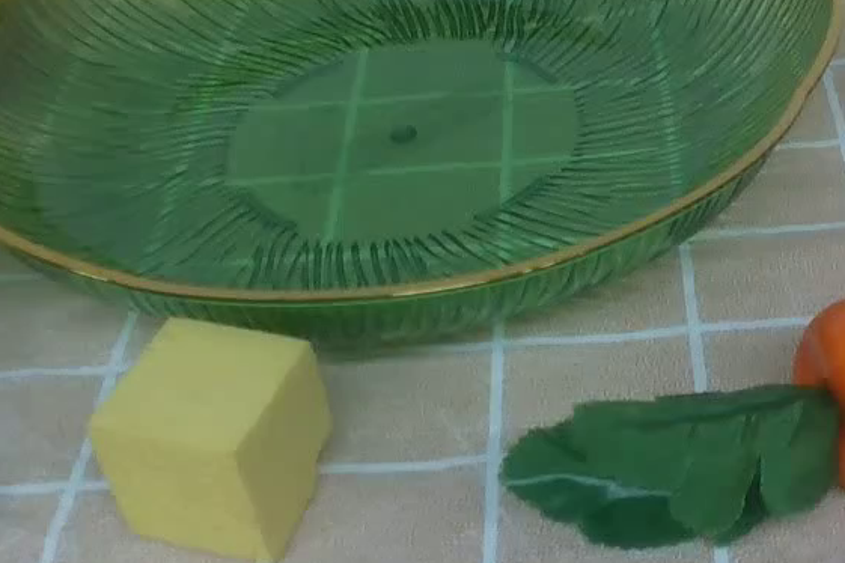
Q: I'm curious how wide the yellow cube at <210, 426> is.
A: 4.7 cm
